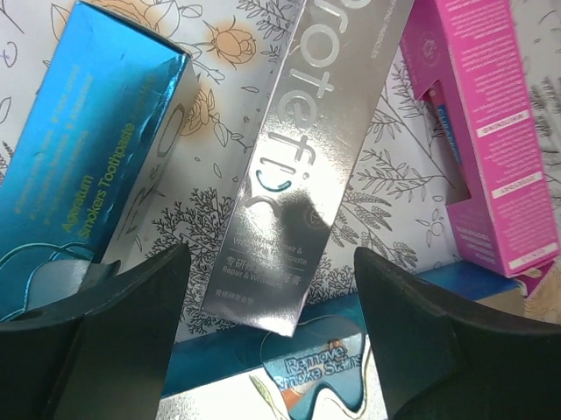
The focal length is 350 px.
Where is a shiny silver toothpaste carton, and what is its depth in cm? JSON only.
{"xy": [336, 65], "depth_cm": 13.1}
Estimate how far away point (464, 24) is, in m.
0.146
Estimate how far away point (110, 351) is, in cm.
8.1
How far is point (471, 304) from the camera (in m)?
0.084
